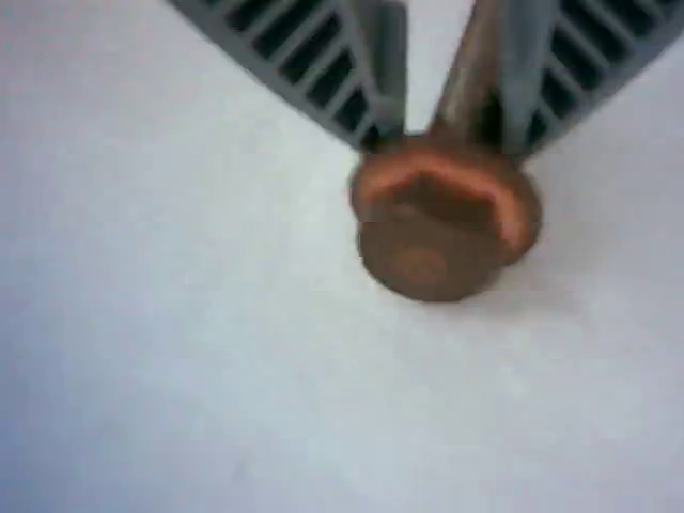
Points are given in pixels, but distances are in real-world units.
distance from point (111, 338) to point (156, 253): 3 cm
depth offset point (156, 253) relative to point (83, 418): -3 cm
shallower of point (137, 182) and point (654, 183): Point (137, 182)
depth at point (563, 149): 13 cm
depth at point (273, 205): 12 cm
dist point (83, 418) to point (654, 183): 19 cm
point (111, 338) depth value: 14 cm
